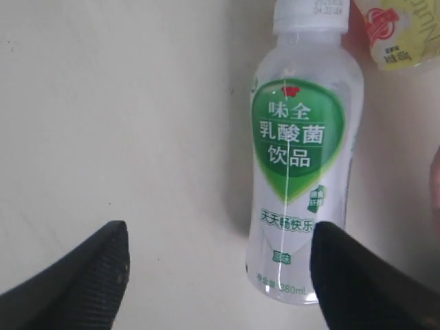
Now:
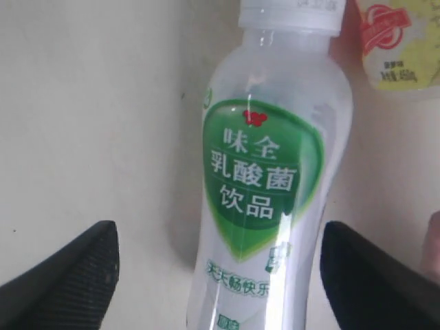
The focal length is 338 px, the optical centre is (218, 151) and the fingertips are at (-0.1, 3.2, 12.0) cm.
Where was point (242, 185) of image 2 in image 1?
[285, 143]
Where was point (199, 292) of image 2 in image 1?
[256, 237]
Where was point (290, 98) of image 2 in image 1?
[314, 75]
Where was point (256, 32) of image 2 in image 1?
[286, 35]
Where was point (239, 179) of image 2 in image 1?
[282, 138]
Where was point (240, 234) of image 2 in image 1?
[285, 182]
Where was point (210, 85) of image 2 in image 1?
[255, 75]
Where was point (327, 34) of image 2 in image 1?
[338, 30]
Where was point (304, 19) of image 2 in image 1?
[319, 21]
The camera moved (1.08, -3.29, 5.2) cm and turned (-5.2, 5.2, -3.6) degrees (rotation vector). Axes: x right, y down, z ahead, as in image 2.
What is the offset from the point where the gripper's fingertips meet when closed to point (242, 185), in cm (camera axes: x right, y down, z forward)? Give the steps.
Same point in image 1: (285, 143)
Lens distortion: small
Without the rotation = (285, 143) rotated by (5.2, -5.2, 3.6) degrees = (255, 116)
Disparity in y = 116 − 185 = -69 px
Pixels from centre = 116 − 151 = -35 px
Depth = (focal length × move down − pixels from centre × move ahead) / disparity = (338 × (-3.29) − (-35) × 5.2) / (-69) = (-1112.02 − (-182)) / (-69) = -930.02 / (-69) = 13.5 cm
Right of the camera = (x − centre x) × depth / focal length = (242 − 218) × 13.5 / 338 = 1.0 cm
Down from the camera = (y − centre y) × depth / focal length = (185 − 151) × 13.5 / 338 = 1.4 cm
Offset = (right, down, depth) − fingertips = (1.0, 1.4, 13.5) − (-0.1, 3.2, 12.0) = (1.1, -1.8, 1.5) cm
Is that point where the fingertips would close? no
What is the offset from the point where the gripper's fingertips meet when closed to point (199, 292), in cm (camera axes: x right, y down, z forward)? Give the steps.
Same point in image 1: (256, 237)
Lens distortion: small
Without the rotation = (256, 237) rotated by (5.2, -5.2, 3.6) degrees = (220, 206)
Disparity in y = 206 − 292 = -86 px
Pixels from centre = 206 − 151 = 55 px
Depth = (focal length × move down − pixels from centre × move ahead) / disparity = (338 × (-3.29) − 55 × 5.2) / (-86) = (-1112.02 − 286) / (-86) = -1398.02 / (-86) = 16.3 cm
Right of the camera = (x − centre x) × depth / focal length = (199 − 218) × 16.3 / 338 = -0.9 cm
Down from the camera = (y − centre y) × depth / focal length = (292 − 151) × 16.3 / 338 = 6.8 cm
Offset = (right, down, depth) − fingertips = (-0.9, 6.8, 16.3) − (-0.1, 3.2, 12.0) = (-0.8, 3.6, 4.3) cm
Is that point where the fingertips would close? no
